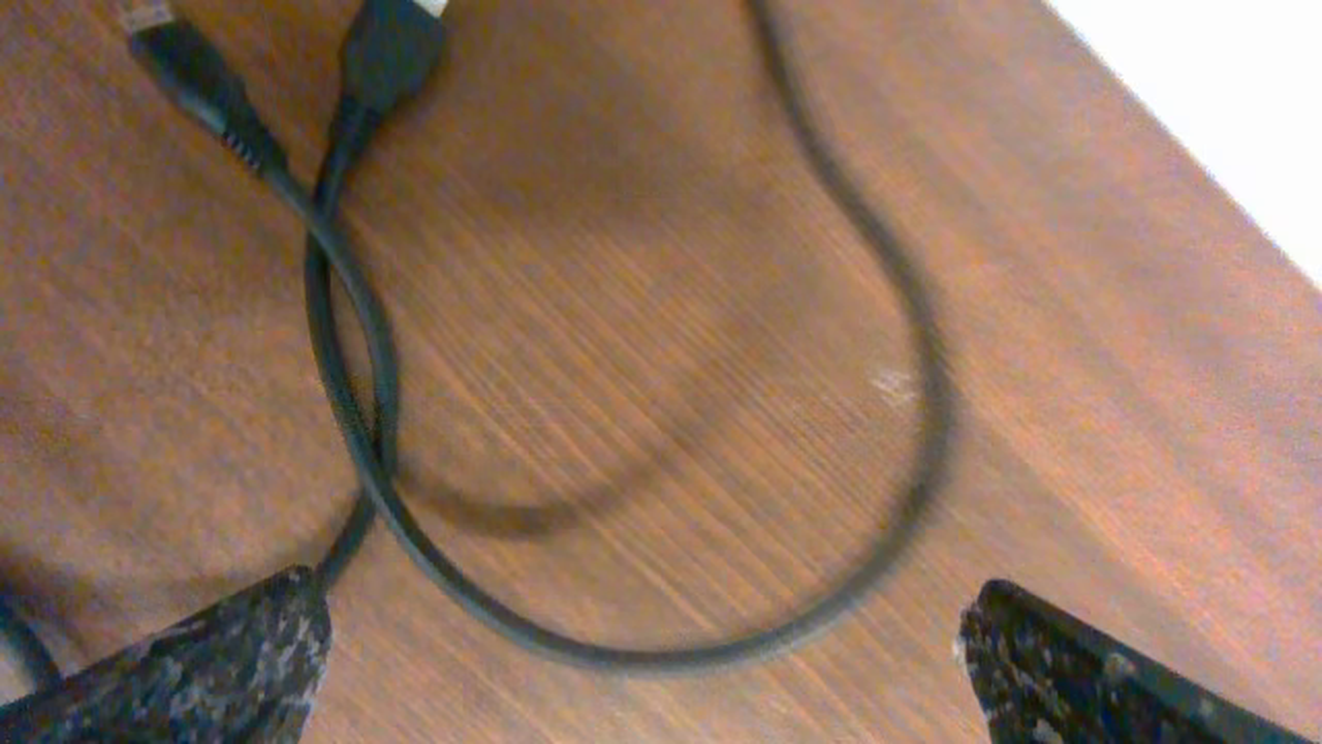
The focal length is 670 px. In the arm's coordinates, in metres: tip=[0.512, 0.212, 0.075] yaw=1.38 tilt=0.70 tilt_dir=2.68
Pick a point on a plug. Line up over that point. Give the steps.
Plug: pixel (176, 54)
Where the gripper would land: (586, 567)
Gap right in the picture ≈ -0.111 m
Gap up in the picture ≈ 0.126 m
Picture right, in the arm's axes = (cos(yaw), sin(yaw)) = (cos(1.38), sin(1.38)) = (0.190, 0.982)
Picture up, in the arm's axes = (-sin(yaw), cos(yaw)) = (-0.982, 0.190)
Move = gap right × picture right + gap up × picture up = -0.111 × (0.190, 0.982) + 0.126 × (-0.982, 0.190) = (-0.145, -0.085) m
New position = tip + move = (0.512, 0.212) + (-0.145, -0.085) = (0.367, 0.127) m
Length of the move = √((-0.145)² + (-0.085)²) = 0.168 m
Lined up before the move (within 0.02 m)? 0.168 ≥ 0.02, so no
